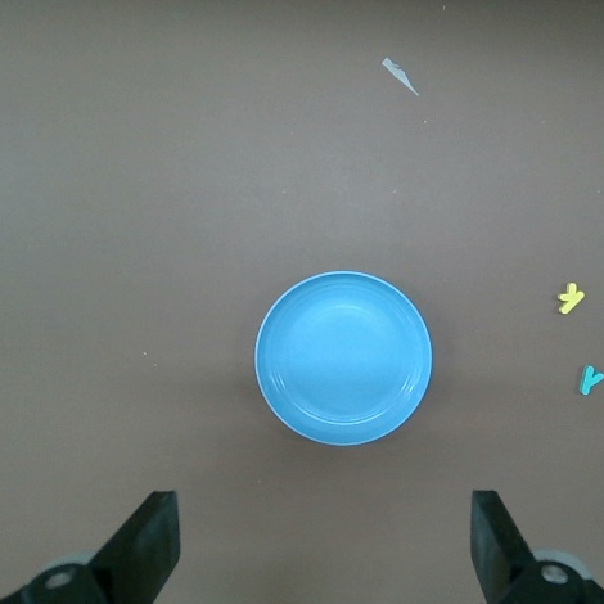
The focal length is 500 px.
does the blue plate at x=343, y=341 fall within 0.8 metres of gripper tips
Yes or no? yes
